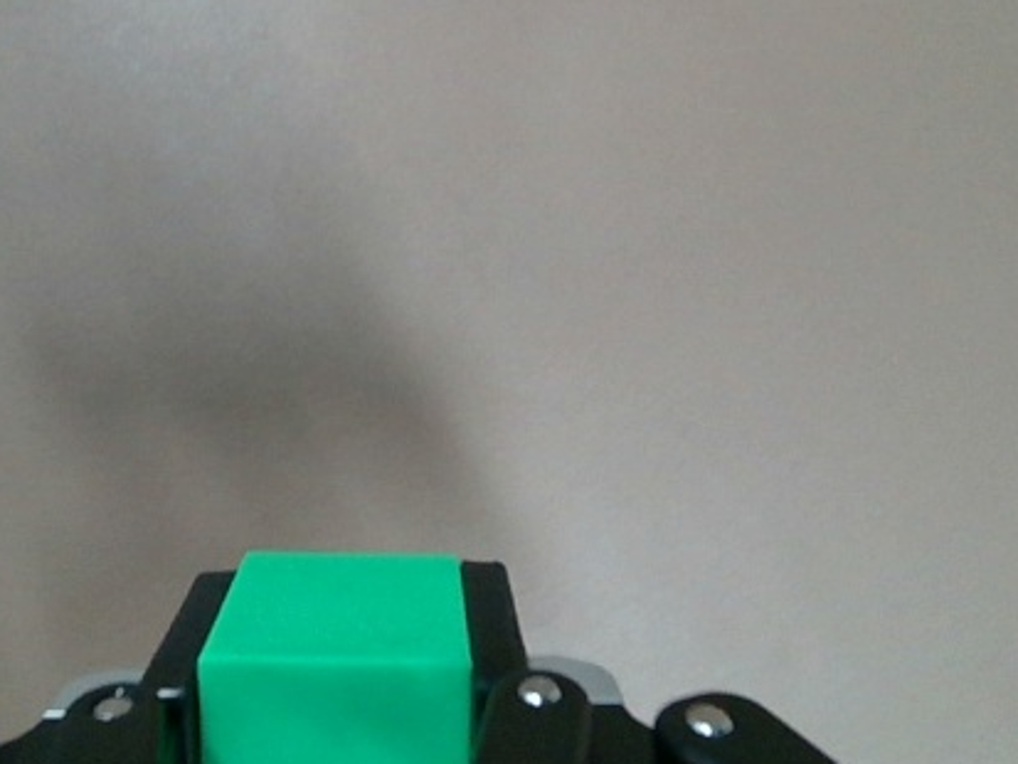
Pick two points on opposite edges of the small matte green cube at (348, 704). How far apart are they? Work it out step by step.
Physical size ~ 3.3 cm
Edge pixels: (200, 704), (469, 704)
Apparent size = 469 - 200 = 269 px
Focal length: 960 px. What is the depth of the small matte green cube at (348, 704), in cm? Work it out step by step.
Depth = focal length * physical size / apparent size = 960 * 3.3 / 269 = 11.8 cm
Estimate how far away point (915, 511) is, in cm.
28.2
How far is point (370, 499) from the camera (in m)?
0.289
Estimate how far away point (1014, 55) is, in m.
0.312
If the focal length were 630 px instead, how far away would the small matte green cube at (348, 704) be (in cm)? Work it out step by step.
Depth = focal length * physical size / apparent size = 630 * 3.3 / 269 = 7.7 cm
